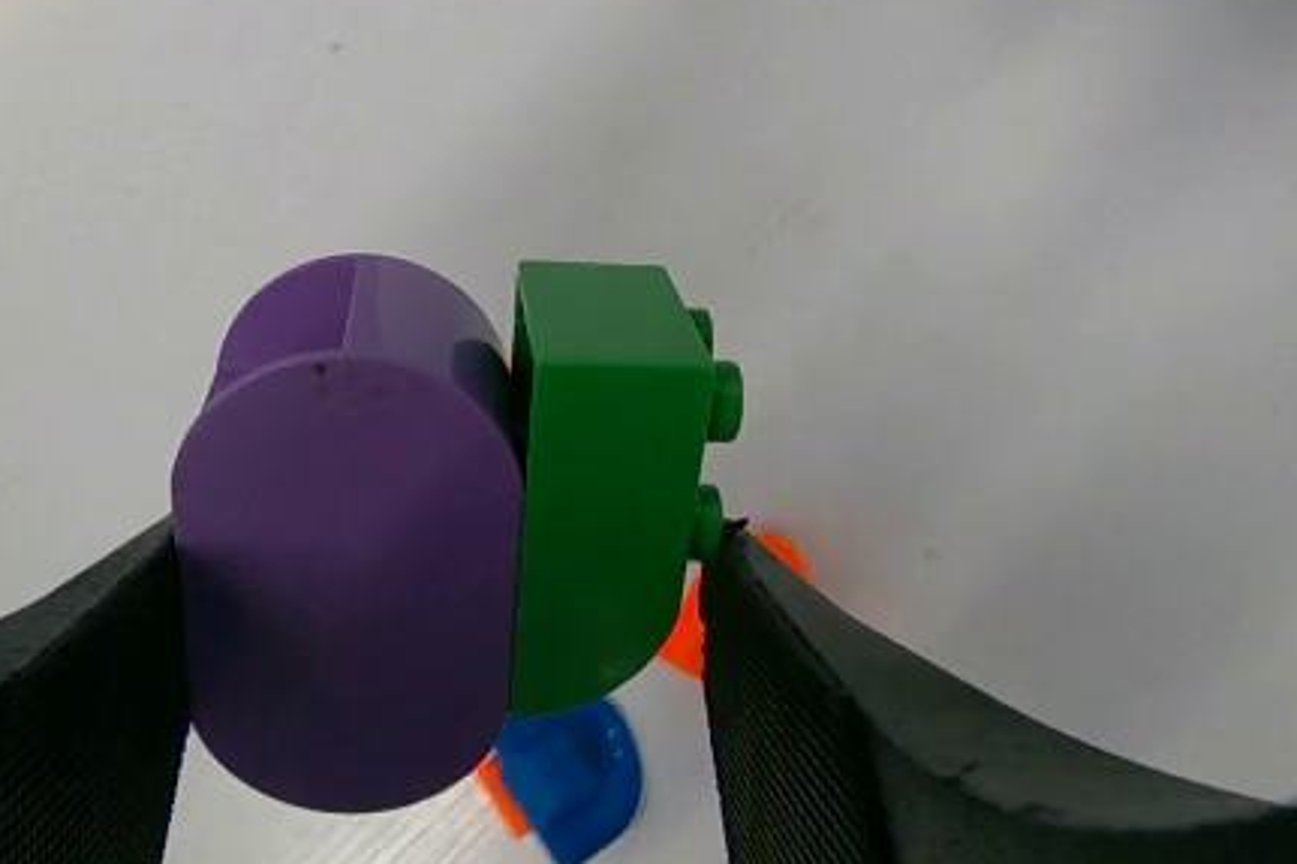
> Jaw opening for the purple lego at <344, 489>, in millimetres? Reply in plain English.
A grasp on the purple lego at <344, 489> requires a jaw opening of about 37mm.
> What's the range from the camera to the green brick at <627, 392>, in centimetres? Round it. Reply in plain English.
The distance from the camera to the green brick at <627, 392> is 12cm.
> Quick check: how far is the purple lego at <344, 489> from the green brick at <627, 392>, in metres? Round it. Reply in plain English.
The actual distance between the purple lego at <344, 489> and the green brick at <627, 392> is close to 0.03m.
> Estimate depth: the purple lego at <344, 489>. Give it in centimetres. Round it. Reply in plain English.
In this image, the depth of the purple lego at <344, 489> is roughly 13cm.
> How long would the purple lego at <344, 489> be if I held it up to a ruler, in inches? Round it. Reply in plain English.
Judging from the image, the purple lego at <344, 489> is about 3in long.
